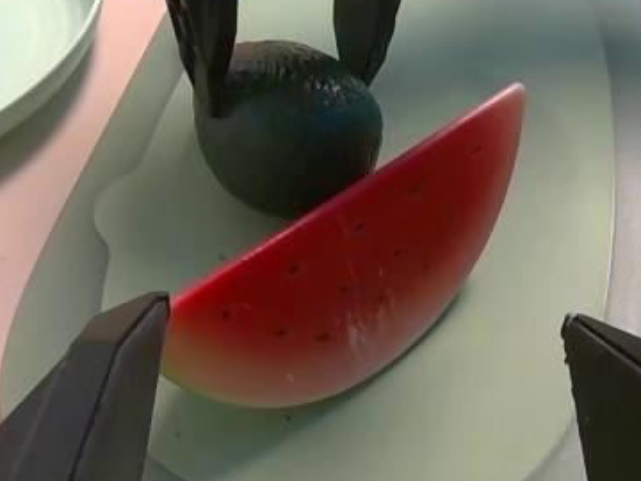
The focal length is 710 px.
distance from camera to the watermelon at (344, 278) (inches):
7
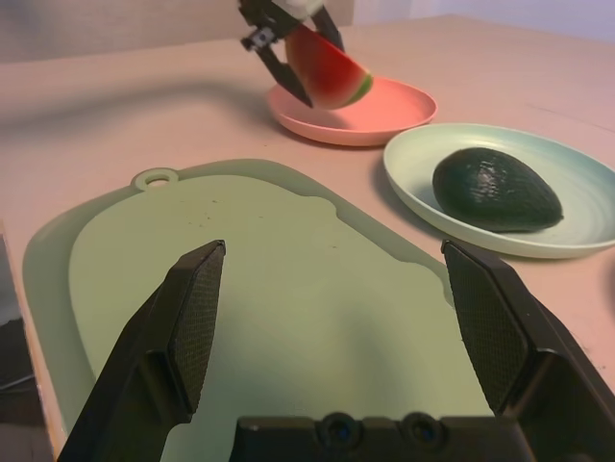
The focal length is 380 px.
distance from camera to the point at (438, 265) (inches):
10
